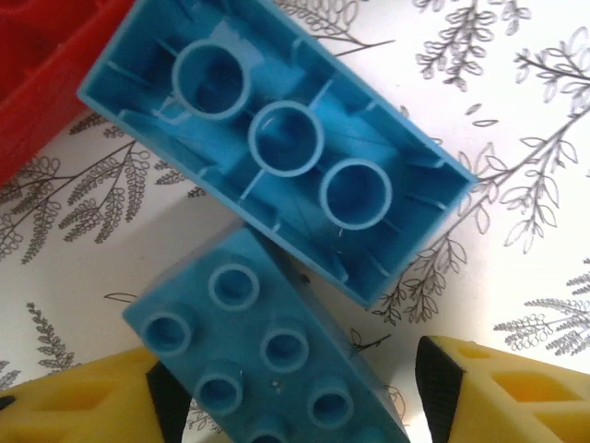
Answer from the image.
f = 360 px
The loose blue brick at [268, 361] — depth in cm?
Somewhere near 6.7 cm.
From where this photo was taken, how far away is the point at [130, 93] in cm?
It's 6.7 cm away.
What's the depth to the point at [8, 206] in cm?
8.4 cm, roughly.
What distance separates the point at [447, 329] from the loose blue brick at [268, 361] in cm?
It's about 5.4 cm.
